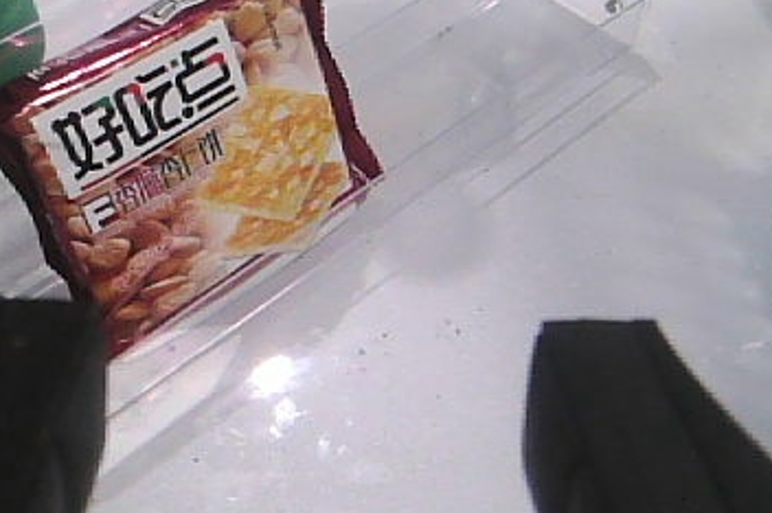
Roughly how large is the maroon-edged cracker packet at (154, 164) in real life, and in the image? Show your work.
Physical span ≈ 13.6 cm
Edge pixels: (39, 231), (334, 62)
Span in the image = sqrt((334 - 39)^2 + (231 - 62)^2) = 340 px
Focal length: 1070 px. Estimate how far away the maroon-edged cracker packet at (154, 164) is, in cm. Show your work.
Distance = focal length * physical span / span in the image = 1070 * 13.6 / 340 = 42.8 cm
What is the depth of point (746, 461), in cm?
8.8
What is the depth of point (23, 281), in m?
0.47
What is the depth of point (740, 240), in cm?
47.0
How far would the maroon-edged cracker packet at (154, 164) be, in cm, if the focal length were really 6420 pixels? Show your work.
Distance = focal length * physical span / span in the image = 6420 * 13.6 / 340 = 256.8 cm
